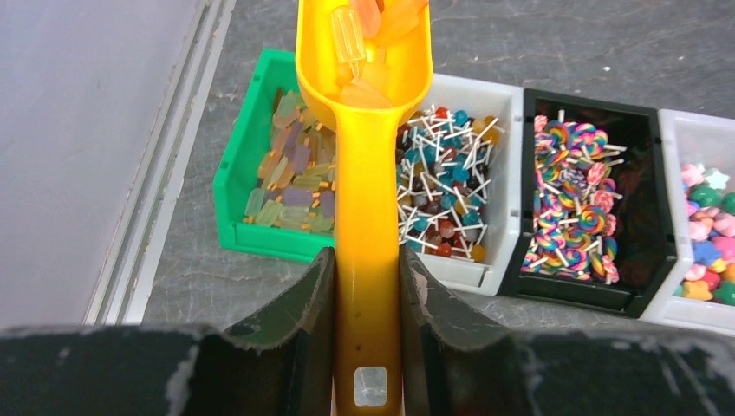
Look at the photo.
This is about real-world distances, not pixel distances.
From the spot at (410,98) to the spot at (348,139) it is 4.0 cm.
The spot at (410,98) is at a depth of 16.5 cm.
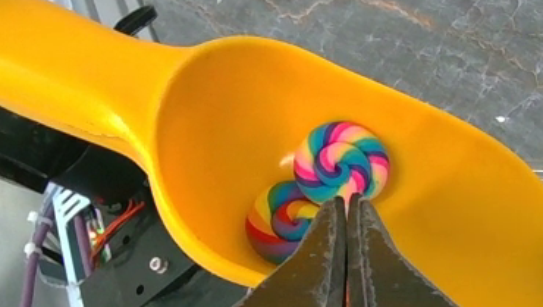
From the spot at (524,119) to the spot at (429,216) it is 16.9 cm.
The spot at (524,119) is at a depth of 31.1 cm.
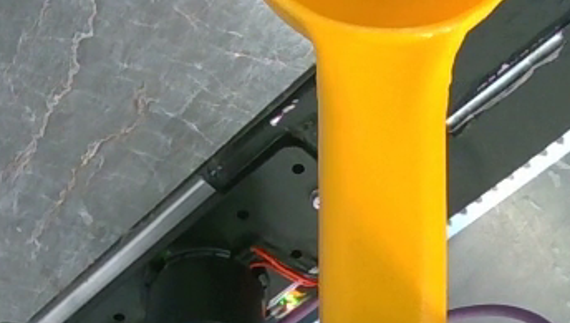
From the spot at (202,164) to the spot at (388,226) it is 26.1 cm.
The spot at (305,88) is at a depth of 35.5 cm.
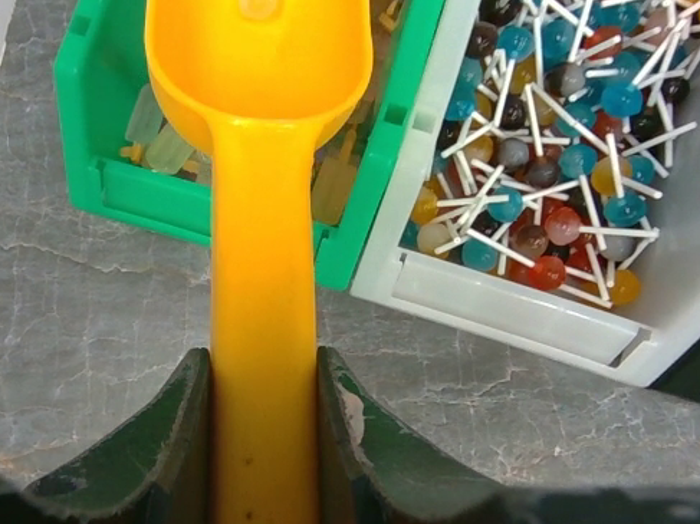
From the spot at (631,464) to the spot at (496,132) it is 15.2 cm.
The spot at (598,348) is at a depth of 24.4 cm.
